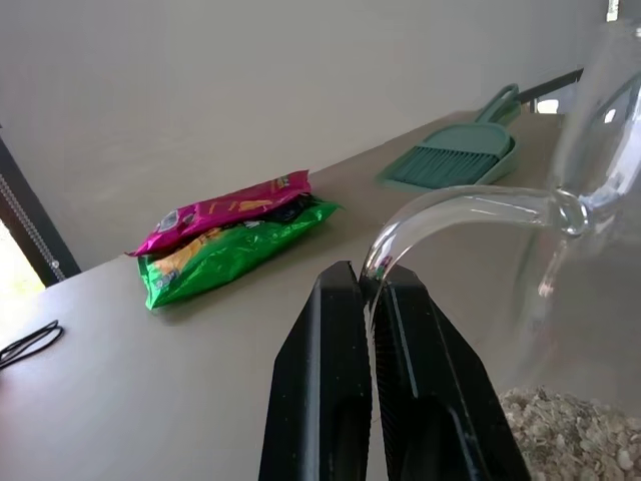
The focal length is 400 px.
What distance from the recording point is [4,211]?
53.2 centimetres

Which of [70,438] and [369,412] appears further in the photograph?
[70,438]

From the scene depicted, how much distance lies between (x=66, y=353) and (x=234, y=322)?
14.8cm

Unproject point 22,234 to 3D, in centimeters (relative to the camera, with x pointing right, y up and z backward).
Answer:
(-41.8, 1.1, -54.6)

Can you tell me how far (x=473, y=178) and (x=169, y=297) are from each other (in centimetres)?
31.0

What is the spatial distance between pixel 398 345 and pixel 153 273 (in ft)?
1.119

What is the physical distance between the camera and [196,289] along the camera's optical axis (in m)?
0.343

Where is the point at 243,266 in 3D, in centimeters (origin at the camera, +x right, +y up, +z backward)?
(-7.0, -2.1, -35.9)

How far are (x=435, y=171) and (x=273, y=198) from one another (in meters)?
0.182

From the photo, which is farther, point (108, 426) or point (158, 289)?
point (158, 289)

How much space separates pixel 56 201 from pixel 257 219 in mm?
343

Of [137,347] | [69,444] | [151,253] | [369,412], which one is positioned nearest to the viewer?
[369,412]

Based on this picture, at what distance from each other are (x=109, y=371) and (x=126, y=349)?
2.3cm

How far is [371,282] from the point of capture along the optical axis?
0.276 feet

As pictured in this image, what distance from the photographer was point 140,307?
360 mm

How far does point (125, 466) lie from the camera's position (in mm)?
206

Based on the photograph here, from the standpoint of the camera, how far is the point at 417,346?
65mm

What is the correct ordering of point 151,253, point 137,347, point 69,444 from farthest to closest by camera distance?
1. point 151,253
2. point 137,347
3. point 69,444

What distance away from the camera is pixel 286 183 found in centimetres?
47.6

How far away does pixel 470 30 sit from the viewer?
2.670ft

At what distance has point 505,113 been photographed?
0.476 metres

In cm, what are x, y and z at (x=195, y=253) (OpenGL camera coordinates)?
(-11.3, -0.9, -35.8)

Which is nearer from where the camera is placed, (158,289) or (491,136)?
(158,289)
